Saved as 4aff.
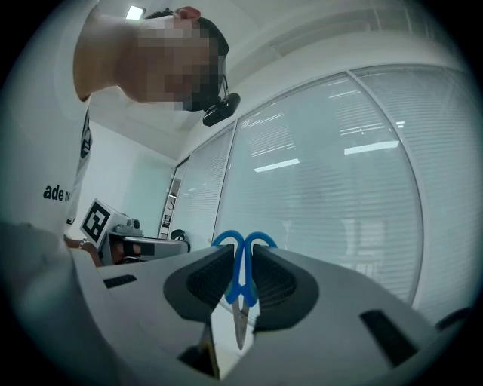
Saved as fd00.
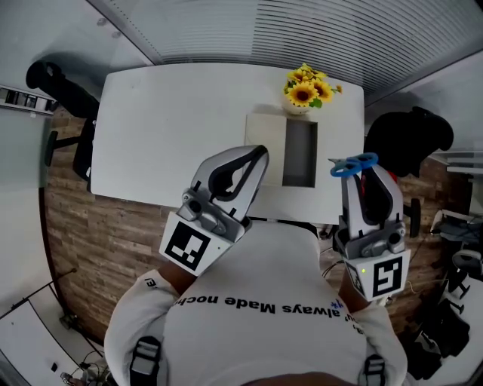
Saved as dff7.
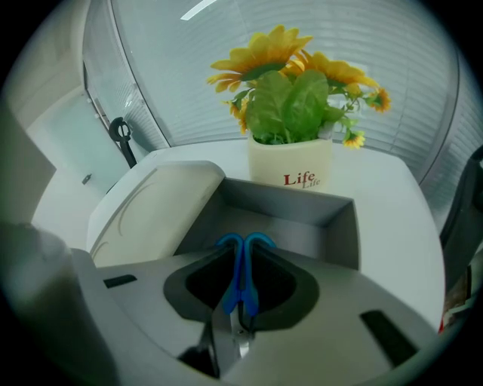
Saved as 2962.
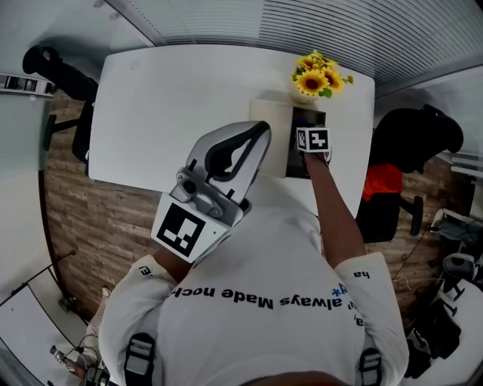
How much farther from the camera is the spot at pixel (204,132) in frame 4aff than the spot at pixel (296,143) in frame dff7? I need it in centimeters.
150.9 cm
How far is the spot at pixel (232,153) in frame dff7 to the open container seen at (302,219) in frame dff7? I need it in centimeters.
22.9 cm
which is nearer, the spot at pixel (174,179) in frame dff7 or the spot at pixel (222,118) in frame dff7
the spot at pixel (174,179) in frame dff7
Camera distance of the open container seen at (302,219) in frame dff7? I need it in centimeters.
11.7 cm
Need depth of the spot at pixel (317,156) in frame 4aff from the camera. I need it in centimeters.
46.5 cm
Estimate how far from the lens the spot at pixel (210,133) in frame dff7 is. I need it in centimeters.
38.7 cm
